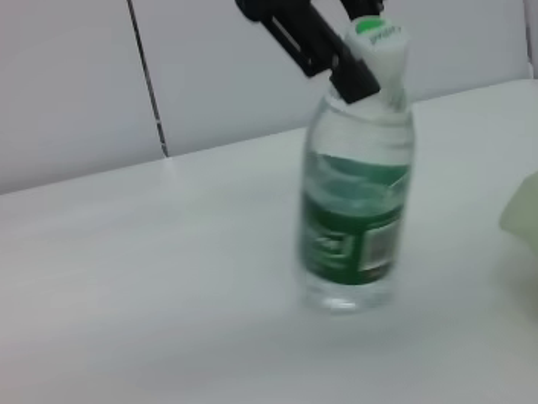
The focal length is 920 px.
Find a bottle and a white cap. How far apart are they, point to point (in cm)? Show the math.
Bottle: at (357, 144), depth ≈ 49.6 cm
White cap: at (377, 40), depth ≈ 47.4 cm
Difference in the image plane ≈ 5.3 cm
Depth difference = 49.6 − 47.4 = 2.2 cm
Total distance = √(difference in the image plane² + depth difference²) = √(5.3² + 2.2²) = 5.7 cm
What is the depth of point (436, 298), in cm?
55.9
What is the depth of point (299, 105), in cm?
95.8
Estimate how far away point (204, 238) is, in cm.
70.3
